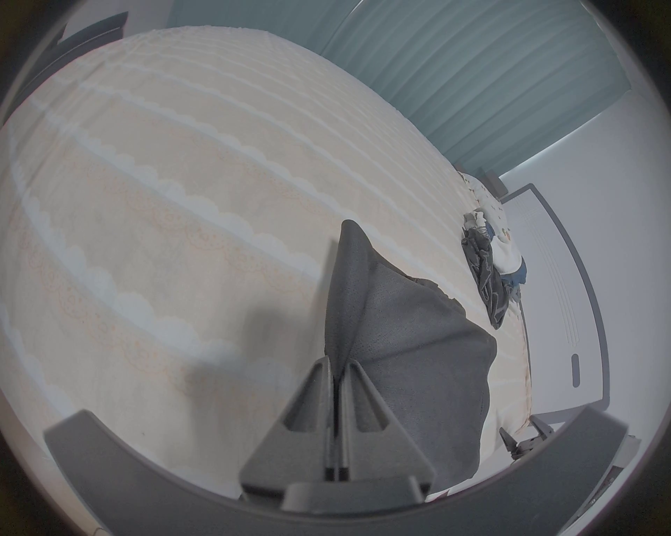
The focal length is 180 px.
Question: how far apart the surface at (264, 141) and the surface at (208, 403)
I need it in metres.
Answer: It comes to 0.218 m.

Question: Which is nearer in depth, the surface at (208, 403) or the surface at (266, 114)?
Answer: Should be the surface at (208, 403).

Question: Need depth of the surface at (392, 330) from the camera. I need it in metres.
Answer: Close to 0.148 m.

